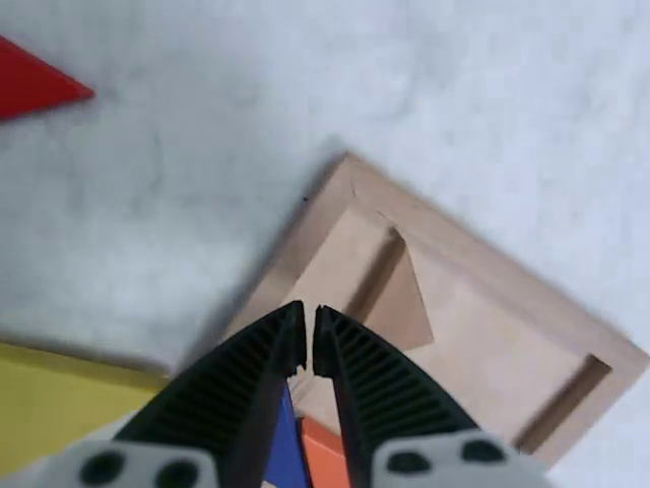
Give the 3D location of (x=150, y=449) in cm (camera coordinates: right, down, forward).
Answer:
(-3.0, 3.4, 7.5)

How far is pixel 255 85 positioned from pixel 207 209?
0.132 feet

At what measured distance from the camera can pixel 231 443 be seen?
8.0 cm

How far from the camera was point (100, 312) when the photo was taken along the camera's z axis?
0.152 m

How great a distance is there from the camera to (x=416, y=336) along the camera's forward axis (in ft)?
0.503

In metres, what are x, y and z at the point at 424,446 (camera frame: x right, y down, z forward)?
(0.015, 0.034, 0.076)

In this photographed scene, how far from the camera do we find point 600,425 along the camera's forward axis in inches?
6.57

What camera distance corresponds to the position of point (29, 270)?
14.8 cm

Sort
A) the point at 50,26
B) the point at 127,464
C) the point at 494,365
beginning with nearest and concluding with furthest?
1. the point at 127,464
2. the point at 50,26
3. the point at 494,365

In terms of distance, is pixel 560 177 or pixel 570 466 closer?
pixel 560 177

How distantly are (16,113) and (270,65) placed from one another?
0.074 m

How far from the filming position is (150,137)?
0.448 ft

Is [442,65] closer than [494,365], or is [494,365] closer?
[442,65]

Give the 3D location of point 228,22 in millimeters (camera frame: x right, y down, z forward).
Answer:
(-30, -62, 128)

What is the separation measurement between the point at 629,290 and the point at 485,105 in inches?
3.10

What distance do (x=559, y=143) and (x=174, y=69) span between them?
0.377 feet

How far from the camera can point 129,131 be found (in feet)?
0.446

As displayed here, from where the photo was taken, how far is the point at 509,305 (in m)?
0.152

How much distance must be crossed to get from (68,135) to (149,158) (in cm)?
2.4

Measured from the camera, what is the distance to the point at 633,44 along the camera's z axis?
13.0 cm

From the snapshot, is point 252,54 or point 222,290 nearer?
point 252,54

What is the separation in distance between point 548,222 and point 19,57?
16.0cm

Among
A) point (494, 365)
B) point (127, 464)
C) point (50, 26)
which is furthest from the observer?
point (494, 365)
